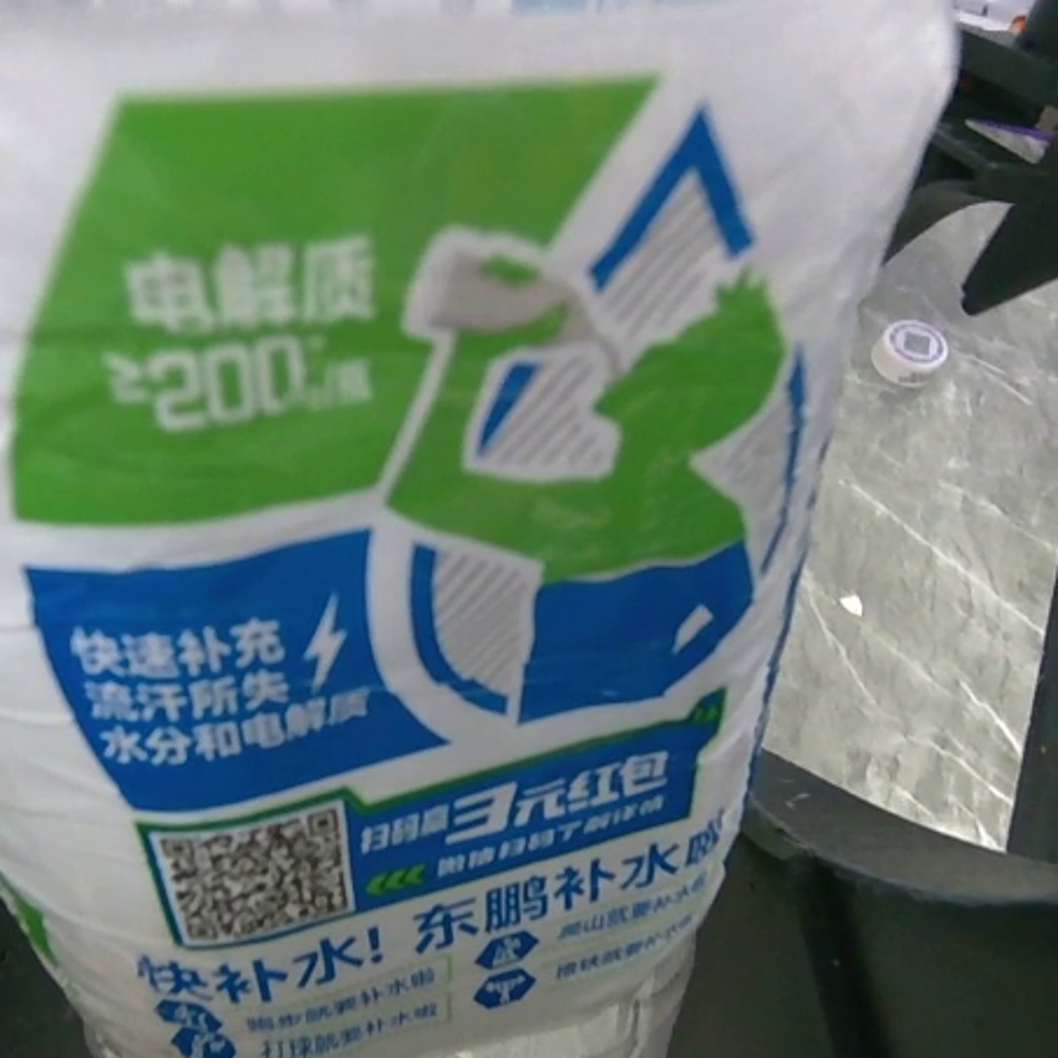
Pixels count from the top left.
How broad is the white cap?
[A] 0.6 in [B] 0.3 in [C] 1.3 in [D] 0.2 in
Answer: [C]
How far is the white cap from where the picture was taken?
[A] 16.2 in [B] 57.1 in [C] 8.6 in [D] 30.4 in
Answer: [A]
